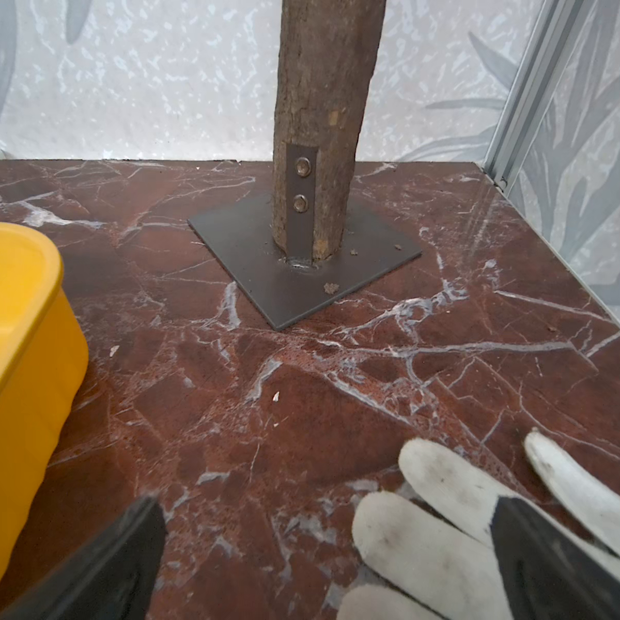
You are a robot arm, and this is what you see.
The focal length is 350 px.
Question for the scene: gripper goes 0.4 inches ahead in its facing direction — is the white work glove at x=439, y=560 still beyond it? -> Yes
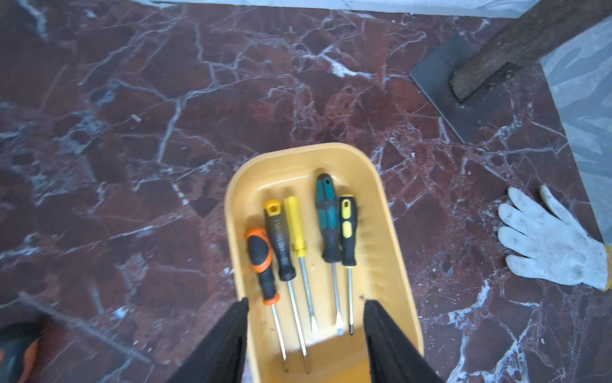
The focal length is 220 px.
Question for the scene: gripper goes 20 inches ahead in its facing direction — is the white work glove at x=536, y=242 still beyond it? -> No
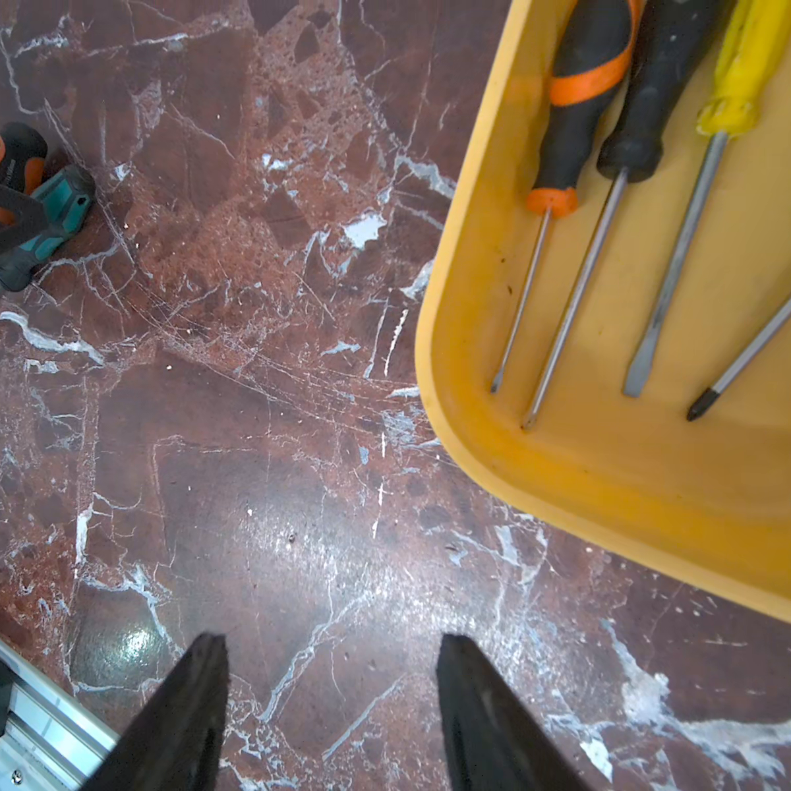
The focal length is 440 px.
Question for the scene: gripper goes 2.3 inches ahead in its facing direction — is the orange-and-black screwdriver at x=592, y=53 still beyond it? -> Yes
